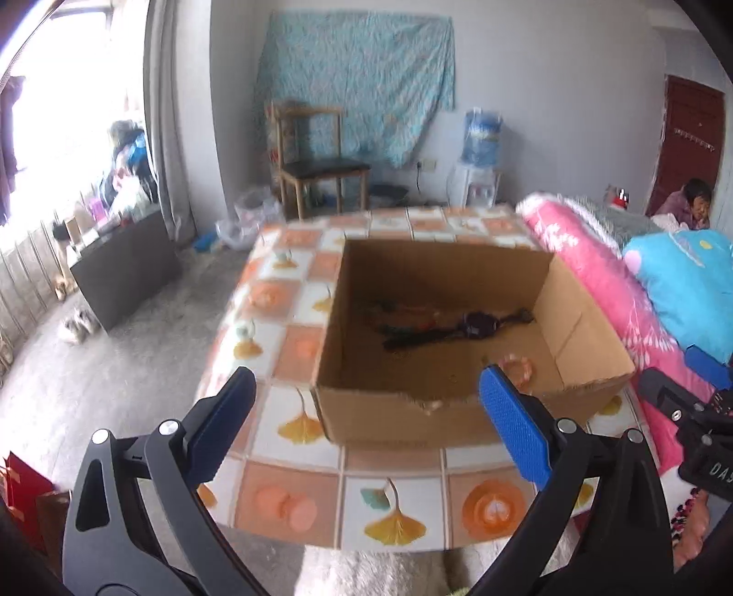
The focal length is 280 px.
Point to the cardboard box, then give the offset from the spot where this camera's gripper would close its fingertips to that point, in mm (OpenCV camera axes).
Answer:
(440,367), offset (87, 56, 192)

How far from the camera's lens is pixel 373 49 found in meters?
1.316

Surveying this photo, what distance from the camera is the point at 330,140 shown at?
1.711 meters

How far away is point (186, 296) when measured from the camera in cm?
112.3

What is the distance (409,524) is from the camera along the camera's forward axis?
0.597ft

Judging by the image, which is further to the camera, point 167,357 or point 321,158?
point 321,158

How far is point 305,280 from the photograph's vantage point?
45.8 cm

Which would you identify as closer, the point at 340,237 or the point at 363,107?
the point at 340,237

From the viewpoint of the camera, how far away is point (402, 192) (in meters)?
1.622

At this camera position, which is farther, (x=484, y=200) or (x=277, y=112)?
(x=484, y=200)

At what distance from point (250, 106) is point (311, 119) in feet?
1.451

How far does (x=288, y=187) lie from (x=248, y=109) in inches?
27.16

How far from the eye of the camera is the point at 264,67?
1360 mm

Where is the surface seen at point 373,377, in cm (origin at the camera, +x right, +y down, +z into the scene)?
(0.6, 9.8, 31.3)

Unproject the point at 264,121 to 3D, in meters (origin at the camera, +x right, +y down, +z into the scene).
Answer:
(-0.718, -1.175, 1.592)

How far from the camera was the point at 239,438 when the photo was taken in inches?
9.51

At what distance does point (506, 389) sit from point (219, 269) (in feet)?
4.768

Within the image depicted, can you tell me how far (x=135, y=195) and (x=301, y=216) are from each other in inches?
34.93
